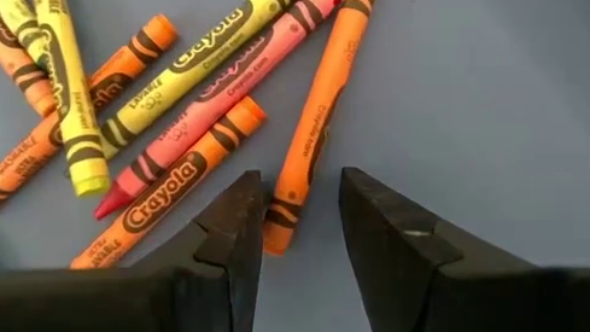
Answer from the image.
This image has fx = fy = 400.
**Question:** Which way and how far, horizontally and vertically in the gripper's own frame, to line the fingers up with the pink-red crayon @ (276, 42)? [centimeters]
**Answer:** left by 0.7cm / up by 3.9cm

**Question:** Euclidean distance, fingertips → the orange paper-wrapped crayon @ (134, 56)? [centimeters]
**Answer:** 6.0cm

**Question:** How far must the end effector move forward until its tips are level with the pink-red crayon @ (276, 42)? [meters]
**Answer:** 0.013m

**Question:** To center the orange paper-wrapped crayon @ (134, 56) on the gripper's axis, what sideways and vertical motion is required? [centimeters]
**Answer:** left by 4.7cm / up by 3.6cm

